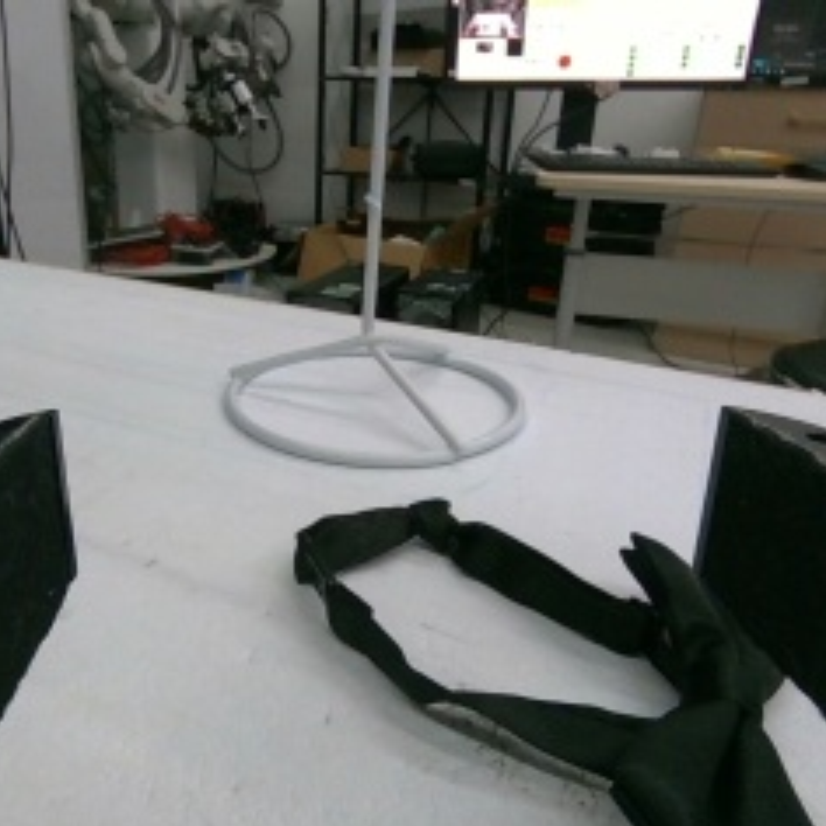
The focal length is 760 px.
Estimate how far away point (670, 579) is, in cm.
19.4
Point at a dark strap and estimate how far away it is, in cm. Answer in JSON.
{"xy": [687, 764], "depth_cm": 14.3}
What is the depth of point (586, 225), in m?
1.708
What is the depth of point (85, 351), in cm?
41.6
